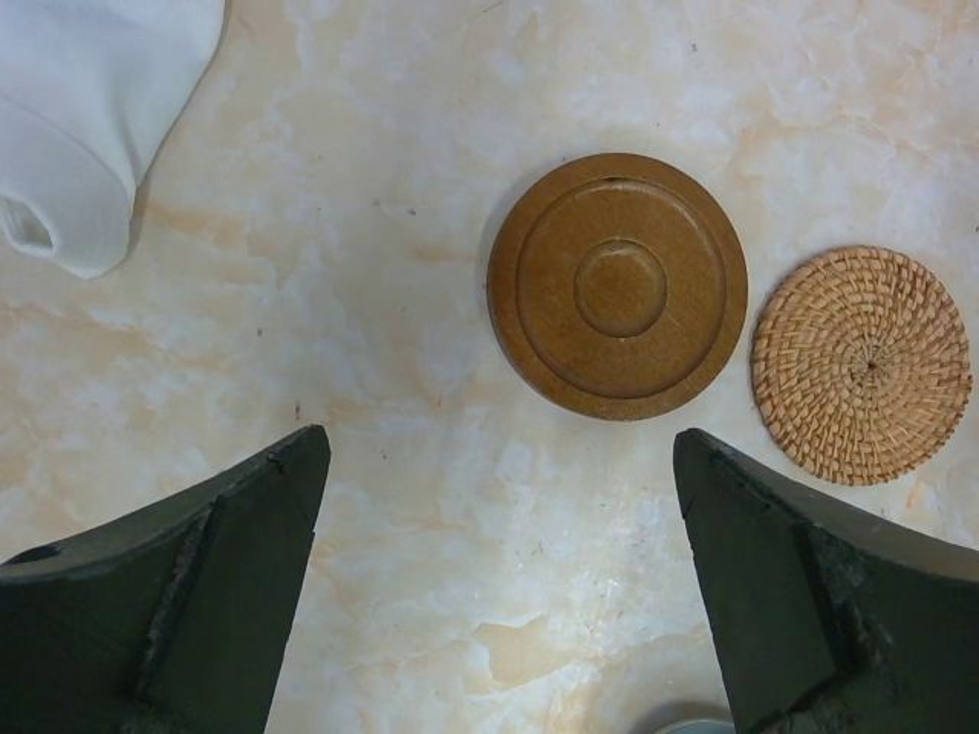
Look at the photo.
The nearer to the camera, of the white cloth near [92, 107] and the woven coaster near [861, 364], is the white cloth.
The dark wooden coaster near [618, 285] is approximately 10.7 centimeters in width.
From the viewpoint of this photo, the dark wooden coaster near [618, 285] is 24.7 centimeters away.
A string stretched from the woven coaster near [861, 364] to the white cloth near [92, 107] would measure 32.1 centimeters.
